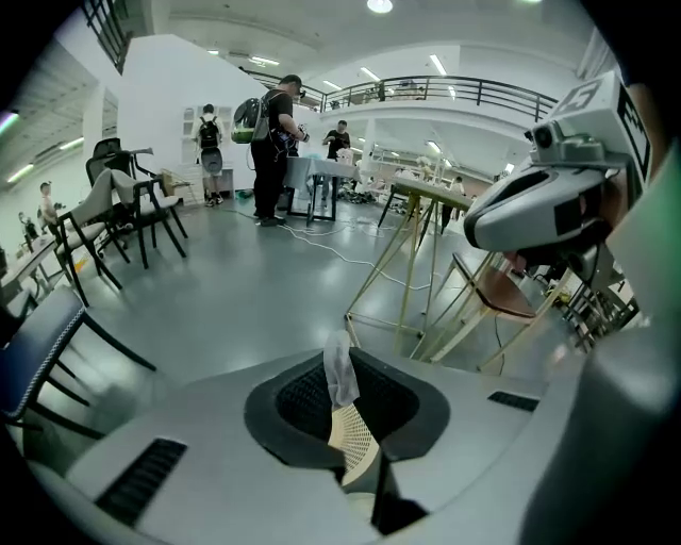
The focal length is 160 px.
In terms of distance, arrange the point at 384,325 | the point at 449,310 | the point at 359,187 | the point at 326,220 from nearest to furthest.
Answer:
the point at 384,325, the point at 449,310, the point at 326,220, the point at 359,187

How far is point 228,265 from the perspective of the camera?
1053 mm

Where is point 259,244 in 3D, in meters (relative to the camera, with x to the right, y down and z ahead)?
(-0.760, -0.223, 1.386)

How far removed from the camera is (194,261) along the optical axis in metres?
1.01

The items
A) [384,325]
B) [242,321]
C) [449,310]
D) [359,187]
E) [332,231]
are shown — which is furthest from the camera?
[359,187]

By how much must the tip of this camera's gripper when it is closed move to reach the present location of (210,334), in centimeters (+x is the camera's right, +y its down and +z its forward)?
(-62.6, 26.1, 49.3)

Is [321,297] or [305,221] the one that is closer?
[321,297]

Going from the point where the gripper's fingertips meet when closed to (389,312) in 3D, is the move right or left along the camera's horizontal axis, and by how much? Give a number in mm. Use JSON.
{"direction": "right", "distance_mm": 287}

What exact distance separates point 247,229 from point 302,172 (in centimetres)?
87.0

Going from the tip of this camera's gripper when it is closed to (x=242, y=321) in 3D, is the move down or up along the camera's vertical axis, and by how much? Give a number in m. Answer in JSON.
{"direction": "down", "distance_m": 0.215}

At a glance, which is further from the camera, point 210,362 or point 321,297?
point 321,297

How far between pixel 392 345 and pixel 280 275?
0.82 m

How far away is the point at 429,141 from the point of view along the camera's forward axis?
4086 millimetres

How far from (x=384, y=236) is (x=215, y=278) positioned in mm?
1880

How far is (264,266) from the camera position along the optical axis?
1119 mm

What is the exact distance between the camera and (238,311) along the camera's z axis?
754 mm

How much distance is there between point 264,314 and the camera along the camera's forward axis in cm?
77.4

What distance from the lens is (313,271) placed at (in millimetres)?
1160

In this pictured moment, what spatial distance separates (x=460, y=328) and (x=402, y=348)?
1.632 feet

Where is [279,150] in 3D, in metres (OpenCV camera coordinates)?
(-0.646, -1.232, 1.399)

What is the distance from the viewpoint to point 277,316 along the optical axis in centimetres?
78.1

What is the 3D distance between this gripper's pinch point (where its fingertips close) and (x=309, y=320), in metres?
0.74

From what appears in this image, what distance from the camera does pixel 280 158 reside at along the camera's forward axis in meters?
1.48

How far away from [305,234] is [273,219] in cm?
49.8

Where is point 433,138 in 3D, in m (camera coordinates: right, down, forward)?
(2.971, -4.170, 3.909)

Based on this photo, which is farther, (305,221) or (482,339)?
(305,221)

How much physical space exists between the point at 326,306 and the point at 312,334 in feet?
0.68
